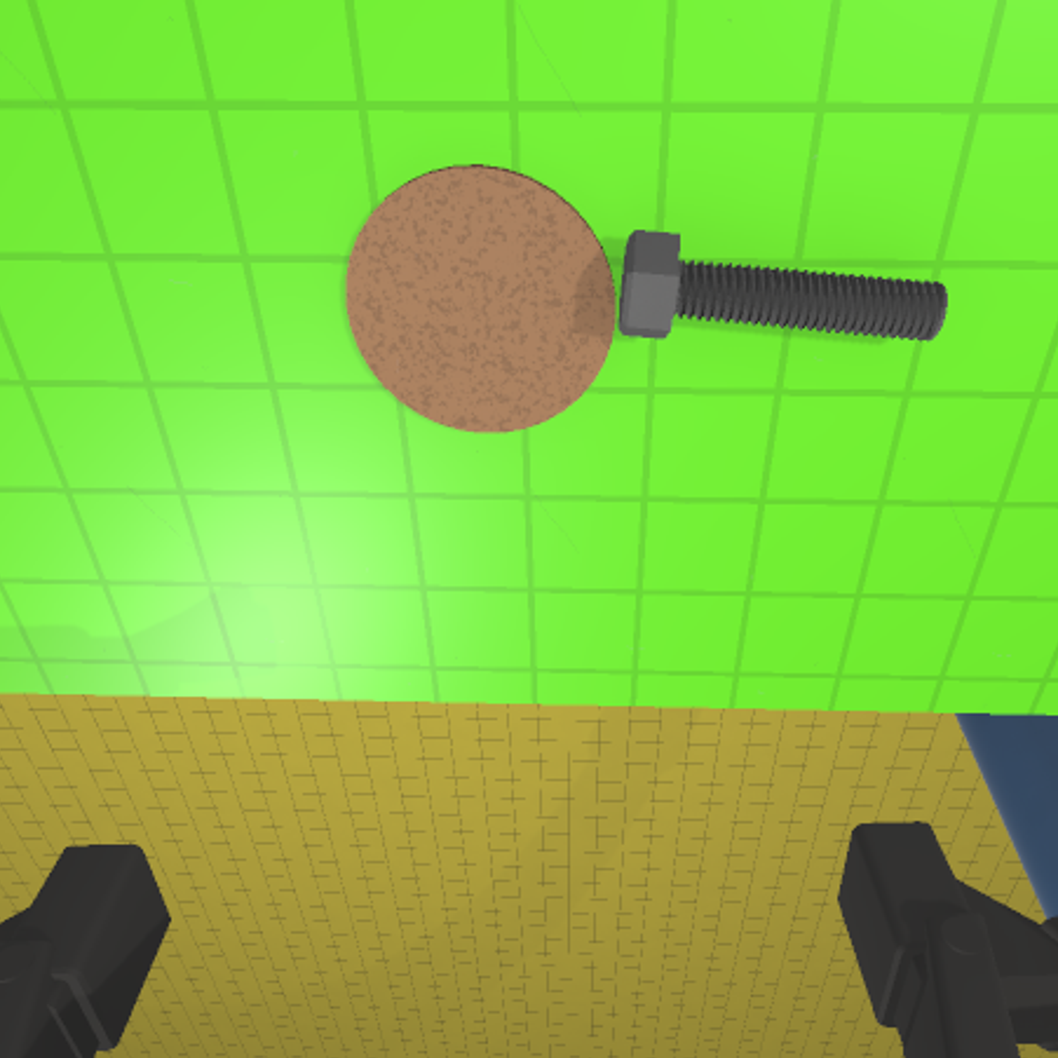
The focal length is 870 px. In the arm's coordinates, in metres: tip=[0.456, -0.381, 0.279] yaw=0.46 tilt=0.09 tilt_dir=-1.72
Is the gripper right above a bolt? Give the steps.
Bolt: at (768, 296)
Where the gripper would land: (565, 294)
Offset right in the picture ~ 0.068 m
Offset up in the picture ~ 0.006 m
Picture right, in the arm's axes = (cos(yaw), sin(yaw)) = (cos(0.46), sin(0.46)) = (0.896, 0.444)
Picture up, in the arm's axes = (-sin(yaw), cos(yaw)) = (-0.444, 0.896)
Move = offset right * picture right + offset up * picture up = 0.068 * (0.896, 0.444) + 0.006 * (-0.444, 0.896) = (0.058, 0.036) m
Target = tip + move = (0.456, -0.381) + (0.058, 0.036) = (0.514, -0.345) m
Distance to move = sqrt(0.058**2 + 0.036**2) = 0.068 m
Lined up (within 0.02 m)? 0.068 >= 0.02, so no
